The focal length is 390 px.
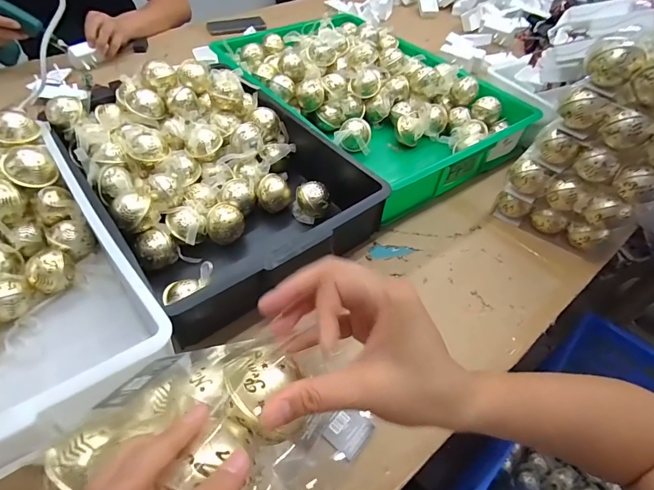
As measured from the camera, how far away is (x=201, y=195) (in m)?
0.60

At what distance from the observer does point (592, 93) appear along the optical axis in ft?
1.63

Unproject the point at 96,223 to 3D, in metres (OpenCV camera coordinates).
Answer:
(-0.279, -0.027, 0.479)

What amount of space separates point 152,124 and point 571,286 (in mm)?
690

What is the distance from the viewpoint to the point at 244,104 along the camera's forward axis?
0.70 m

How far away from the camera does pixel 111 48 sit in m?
0.97

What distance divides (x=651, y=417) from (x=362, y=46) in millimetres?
786

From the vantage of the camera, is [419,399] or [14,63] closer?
[419,399]

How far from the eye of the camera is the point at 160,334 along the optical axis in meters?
0.38

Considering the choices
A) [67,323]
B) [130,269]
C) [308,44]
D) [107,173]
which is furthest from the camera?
[308,44]

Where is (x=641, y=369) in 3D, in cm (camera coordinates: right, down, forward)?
(73.7, 29.3, 91.0)

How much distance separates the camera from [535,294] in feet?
1.81

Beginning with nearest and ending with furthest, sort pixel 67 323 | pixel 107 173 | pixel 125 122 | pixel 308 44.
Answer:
pixel 67 323 < pixel 107 173 < pixel 125 122 < pixel 308 44

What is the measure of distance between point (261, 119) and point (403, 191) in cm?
26.8

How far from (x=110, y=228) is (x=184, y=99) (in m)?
0.28

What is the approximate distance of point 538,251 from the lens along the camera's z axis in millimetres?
614

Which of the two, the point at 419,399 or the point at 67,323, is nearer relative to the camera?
the point at 419,399

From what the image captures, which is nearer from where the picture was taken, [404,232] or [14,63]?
[404,232]

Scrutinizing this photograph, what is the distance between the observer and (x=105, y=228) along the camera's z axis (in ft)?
1.55

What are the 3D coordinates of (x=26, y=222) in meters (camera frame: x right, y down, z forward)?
(-0.411, -0.031, 0.539)

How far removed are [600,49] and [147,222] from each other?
0.62 m

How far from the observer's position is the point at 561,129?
1.761 feet

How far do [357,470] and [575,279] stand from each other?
416 millimetres
